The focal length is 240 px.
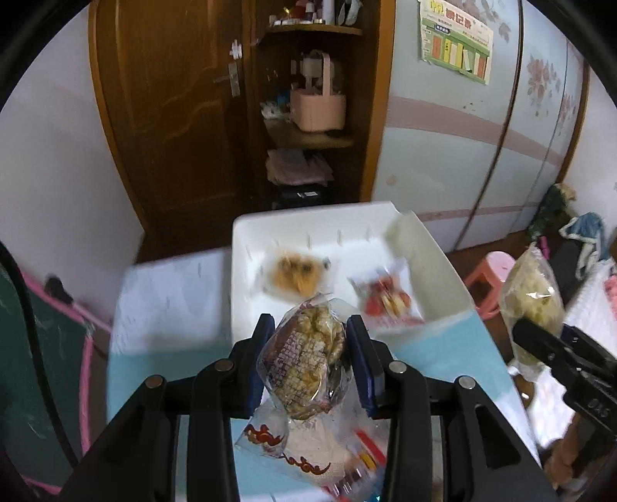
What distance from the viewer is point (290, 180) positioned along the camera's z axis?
1.022m

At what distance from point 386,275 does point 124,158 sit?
59.53 inches

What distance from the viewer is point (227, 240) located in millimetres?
1400

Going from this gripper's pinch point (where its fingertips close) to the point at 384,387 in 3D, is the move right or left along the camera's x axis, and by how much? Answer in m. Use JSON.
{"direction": "right", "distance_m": 0.028}

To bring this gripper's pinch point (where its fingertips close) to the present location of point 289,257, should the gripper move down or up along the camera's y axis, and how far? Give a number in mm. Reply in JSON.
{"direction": "up", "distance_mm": 42}

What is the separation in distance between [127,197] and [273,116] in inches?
41.10

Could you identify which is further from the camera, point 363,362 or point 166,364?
point 166,364

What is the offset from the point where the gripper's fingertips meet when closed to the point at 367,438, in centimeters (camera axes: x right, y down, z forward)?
(7.1, 17.2, 8.3)

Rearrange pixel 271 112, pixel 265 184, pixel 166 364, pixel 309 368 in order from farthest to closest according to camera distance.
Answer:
pixel 265 184, pixel 271 112, pixel 166 364, pixel 309 368

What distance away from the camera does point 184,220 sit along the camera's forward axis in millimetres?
1457

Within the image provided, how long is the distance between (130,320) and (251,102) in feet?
3.773

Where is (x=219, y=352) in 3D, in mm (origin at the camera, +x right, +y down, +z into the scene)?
(-129, 135, 318)

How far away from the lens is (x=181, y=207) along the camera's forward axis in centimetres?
137.8

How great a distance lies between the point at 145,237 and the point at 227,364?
171.6 centimetres

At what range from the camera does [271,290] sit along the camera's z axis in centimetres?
37.1

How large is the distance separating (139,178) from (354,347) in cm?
157.8

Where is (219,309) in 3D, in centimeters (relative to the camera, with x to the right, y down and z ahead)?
(-14.3, 7.9, 36.7)

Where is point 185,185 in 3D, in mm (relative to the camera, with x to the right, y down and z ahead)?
(-751, -469, 1281)

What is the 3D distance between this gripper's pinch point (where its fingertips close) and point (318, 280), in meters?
0.232

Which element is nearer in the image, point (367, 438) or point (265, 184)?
point (367, 438)

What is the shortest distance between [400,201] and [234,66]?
1049 millimetres

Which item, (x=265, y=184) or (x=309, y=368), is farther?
(x=265, y=184)

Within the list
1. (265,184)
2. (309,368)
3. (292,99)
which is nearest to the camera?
(309,368)

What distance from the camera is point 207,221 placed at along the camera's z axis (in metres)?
1.516

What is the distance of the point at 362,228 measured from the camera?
1.454ft

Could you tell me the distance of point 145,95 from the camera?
0.789 m

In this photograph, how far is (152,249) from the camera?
1340mm
